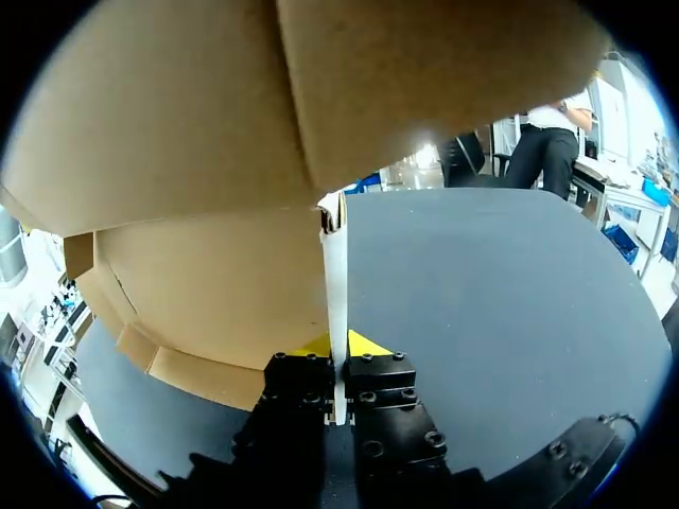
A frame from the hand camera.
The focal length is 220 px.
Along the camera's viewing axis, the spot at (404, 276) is 0.256m out.
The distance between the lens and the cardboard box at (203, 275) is 0.112m.
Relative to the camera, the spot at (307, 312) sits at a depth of 0.116m.
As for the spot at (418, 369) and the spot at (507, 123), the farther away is the spot at (507, 123).
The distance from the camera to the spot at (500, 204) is 0.358m.
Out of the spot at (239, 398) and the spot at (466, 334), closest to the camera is the spot at (239, 398).
